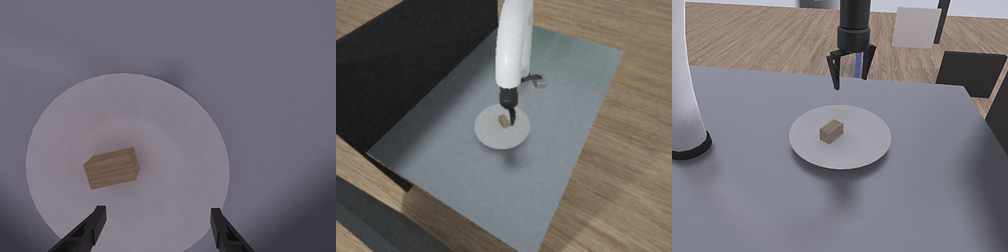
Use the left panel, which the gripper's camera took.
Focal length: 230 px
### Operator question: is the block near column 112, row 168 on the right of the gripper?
No

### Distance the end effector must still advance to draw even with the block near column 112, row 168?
Measured along the approach axis, the fingertips are short of the block near column 112, row 168 by 8.9 centimetres.

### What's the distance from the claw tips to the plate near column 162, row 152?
From the fingertips, the distance to the plate near column 162, row 152 comes to 12.1 centimetres.

